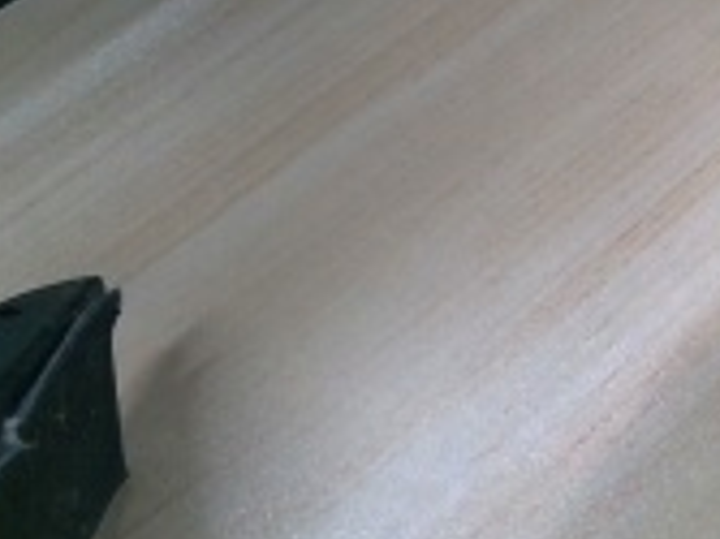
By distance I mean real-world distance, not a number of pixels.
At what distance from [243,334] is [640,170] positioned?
2.17 inches

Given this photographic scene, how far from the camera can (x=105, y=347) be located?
0.088 meters

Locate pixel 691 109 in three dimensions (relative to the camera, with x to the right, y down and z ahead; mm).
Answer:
(45, -22, 125)

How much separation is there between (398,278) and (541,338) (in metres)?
0.019

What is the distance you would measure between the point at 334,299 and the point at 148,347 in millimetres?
22

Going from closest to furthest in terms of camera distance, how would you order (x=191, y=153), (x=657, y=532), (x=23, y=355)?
(x=23, y=355) < (x=657, y=532) < (x=191, y=153)

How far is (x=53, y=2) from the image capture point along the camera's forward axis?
0.136 m

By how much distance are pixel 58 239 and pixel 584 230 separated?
0.215ft

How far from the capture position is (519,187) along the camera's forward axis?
12.0cm

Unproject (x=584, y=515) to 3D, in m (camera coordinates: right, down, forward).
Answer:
(0.024, 0.026, 0.100)

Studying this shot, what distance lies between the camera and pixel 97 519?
0.303 ft

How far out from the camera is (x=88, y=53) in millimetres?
132

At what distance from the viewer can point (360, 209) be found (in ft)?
0.390

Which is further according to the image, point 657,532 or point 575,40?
point 575,40

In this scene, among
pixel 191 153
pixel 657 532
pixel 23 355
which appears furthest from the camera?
pixel 191 153

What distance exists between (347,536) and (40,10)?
0.087 meters

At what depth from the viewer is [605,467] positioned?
102mm

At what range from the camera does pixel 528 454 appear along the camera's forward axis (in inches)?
4.06

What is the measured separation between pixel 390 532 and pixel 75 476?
0.035 m

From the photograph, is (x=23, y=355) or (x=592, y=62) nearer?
(x=23, y=355)

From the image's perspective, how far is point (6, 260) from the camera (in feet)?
0.381

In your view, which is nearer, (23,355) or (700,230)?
(23,355)

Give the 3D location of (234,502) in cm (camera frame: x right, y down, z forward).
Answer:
(-1.3, 2.5, 10.1)
